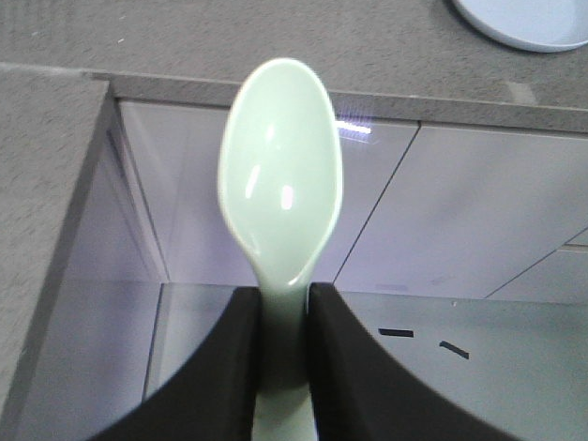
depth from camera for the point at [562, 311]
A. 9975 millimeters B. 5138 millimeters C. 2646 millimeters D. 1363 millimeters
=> D
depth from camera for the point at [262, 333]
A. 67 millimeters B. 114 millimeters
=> B
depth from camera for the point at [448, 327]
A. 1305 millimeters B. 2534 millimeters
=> A
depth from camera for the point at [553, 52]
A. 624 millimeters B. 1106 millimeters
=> A
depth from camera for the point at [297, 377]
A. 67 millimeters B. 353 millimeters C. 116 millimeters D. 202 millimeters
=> C
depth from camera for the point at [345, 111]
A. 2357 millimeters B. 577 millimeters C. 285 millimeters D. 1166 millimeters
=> B
